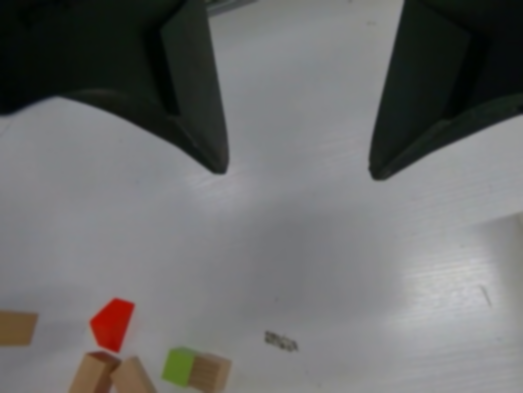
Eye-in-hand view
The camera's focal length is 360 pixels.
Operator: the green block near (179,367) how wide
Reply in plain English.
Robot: 2.4 centimeters, roughly.
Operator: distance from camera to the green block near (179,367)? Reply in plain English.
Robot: It's about 30.2 centimeters away.
